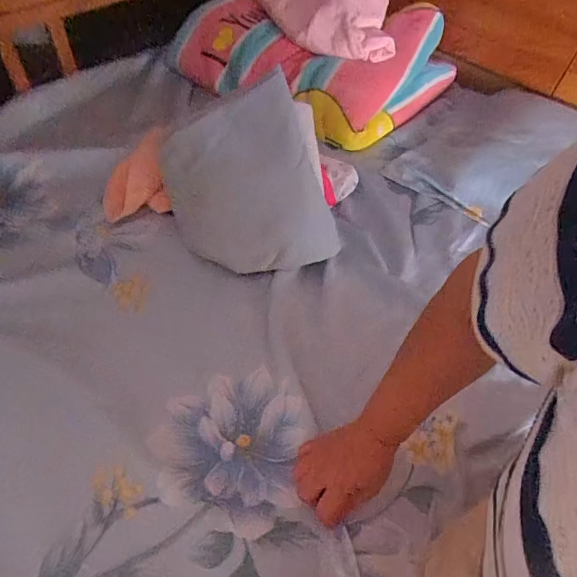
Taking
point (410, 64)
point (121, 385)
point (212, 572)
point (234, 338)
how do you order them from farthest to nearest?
point (410, 64), point (234, 338), point (121, 385), point (212, 572)

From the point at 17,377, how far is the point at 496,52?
3.699 feet

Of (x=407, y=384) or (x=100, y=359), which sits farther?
(x=100, y=359)

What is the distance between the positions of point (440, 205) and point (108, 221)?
1.965ft

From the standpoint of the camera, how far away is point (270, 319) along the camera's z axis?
0.644 meters

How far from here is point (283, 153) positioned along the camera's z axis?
66.1cm

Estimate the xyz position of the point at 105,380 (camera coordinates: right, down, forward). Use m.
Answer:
(-0.239, 0.120, 0.559)

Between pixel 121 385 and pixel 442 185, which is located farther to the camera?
pixel 442 185

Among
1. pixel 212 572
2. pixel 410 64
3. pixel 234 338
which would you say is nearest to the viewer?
pixel 212 572

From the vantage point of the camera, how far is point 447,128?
0.927 meters

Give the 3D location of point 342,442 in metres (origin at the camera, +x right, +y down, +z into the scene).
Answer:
(0.061, 0.175, 0.485)

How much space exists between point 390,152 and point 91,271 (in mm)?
614

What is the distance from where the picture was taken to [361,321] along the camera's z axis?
0.664 metres

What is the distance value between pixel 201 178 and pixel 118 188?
0.158m

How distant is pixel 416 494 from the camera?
0.520 m

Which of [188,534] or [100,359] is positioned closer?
[188,534]

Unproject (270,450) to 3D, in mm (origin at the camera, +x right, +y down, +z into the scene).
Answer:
(-23, 203, 536)

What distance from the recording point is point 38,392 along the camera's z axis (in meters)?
0.537

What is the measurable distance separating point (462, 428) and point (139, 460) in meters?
0.403

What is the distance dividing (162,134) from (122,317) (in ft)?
1.015

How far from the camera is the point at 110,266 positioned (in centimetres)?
68.4

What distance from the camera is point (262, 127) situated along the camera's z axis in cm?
64.0

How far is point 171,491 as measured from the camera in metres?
0.487
